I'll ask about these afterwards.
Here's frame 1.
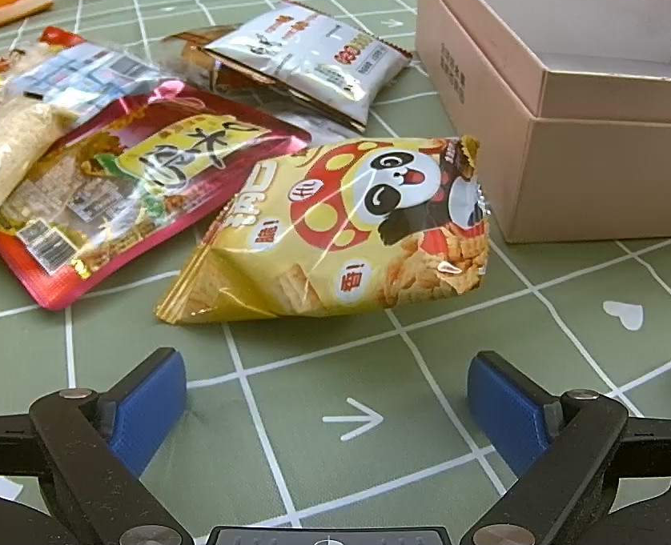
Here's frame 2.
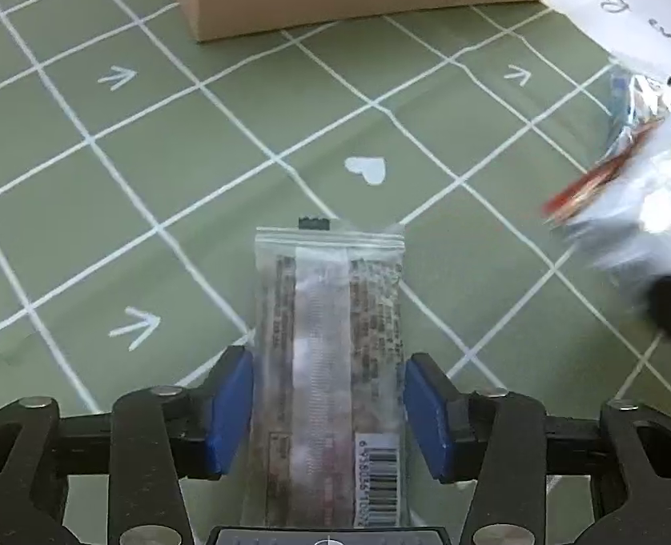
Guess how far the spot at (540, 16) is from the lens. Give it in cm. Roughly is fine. Somewhere near 28 centimetres.
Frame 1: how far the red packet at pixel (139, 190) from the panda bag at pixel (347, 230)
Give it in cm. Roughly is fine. I get 9 centimetres.
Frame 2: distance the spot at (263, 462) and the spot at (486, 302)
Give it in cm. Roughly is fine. Straight line: 9 centimetres.
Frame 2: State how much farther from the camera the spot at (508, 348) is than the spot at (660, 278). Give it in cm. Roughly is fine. 5 centimetres more distance.
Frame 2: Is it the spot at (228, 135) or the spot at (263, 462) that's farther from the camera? The more distant is the spot at (228, 135).
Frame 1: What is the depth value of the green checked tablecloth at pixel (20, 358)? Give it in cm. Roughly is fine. That's 17 centimetres.
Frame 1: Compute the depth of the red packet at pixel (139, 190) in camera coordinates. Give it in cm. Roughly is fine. Estimated at 21 centimetres.
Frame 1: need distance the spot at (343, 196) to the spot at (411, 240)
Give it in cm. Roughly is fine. Around 3 centimetres, point to point.
